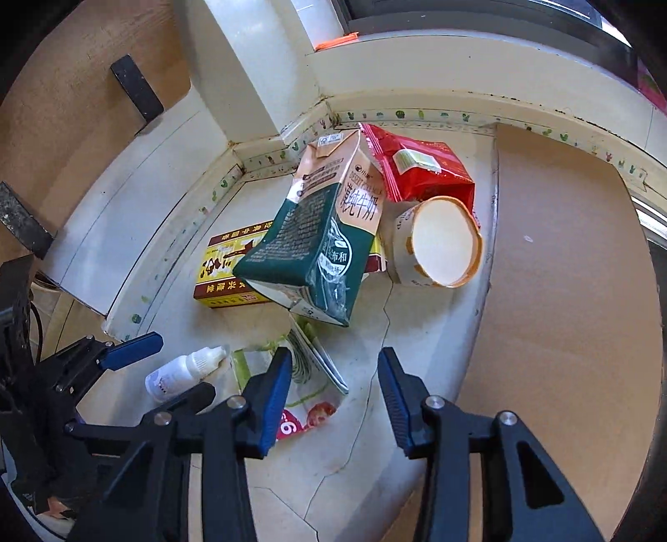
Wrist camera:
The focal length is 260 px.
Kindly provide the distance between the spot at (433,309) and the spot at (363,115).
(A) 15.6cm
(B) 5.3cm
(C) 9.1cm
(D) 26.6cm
(D) 26.6cm
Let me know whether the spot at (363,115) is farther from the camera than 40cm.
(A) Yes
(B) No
(B) No
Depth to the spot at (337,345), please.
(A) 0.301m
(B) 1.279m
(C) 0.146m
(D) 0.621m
(C) 0.146m
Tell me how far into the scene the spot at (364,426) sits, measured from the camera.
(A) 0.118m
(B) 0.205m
(A) 0.118m
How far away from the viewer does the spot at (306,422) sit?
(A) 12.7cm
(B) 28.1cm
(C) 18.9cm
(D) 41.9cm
(A) 12.7cm
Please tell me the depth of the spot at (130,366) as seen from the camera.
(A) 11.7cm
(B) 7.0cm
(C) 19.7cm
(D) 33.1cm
(C) 19.7cm
